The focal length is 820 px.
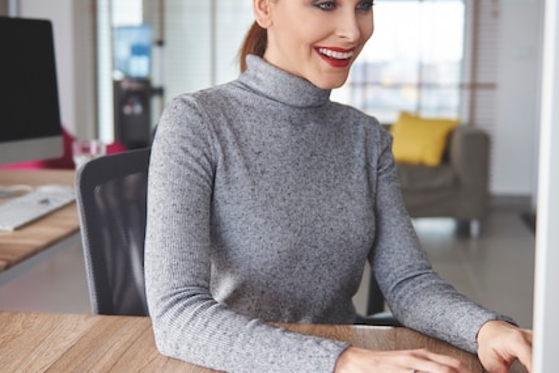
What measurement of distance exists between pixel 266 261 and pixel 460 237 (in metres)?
4.18

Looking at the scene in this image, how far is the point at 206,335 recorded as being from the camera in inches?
41.8

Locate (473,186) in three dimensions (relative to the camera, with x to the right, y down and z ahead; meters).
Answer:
(1.25, 0.00, 5.32)

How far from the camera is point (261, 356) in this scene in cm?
102

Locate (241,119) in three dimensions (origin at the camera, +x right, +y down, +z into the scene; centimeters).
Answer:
(-7, -11, 142)

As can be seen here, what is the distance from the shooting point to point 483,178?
5.32 metres

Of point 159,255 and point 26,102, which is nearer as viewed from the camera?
point 159,255

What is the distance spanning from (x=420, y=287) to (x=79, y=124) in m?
5.00

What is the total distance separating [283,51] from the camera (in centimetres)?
143

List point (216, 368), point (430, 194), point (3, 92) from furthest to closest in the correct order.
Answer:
point (430, 194), point (3, 92), point (216, 368)

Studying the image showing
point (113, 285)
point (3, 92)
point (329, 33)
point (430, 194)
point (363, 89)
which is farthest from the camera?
point (363, 89)

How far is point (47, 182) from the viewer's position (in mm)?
2686

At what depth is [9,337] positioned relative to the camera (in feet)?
3.82

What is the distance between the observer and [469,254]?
4.88 m

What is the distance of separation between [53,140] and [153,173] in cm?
148

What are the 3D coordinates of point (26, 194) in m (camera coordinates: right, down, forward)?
(-0.74, 0.02, 2.41)

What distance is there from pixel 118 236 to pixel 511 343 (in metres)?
0.81

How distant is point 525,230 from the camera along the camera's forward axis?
555 centimetres

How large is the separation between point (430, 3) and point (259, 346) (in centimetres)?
578

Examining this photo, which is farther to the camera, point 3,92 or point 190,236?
point 3,92

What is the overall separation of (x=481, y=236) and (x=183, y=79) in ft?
9.37

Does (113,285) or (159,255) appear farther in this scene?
(113,285)

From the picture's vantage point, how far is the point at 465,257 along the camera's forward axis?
4.81m
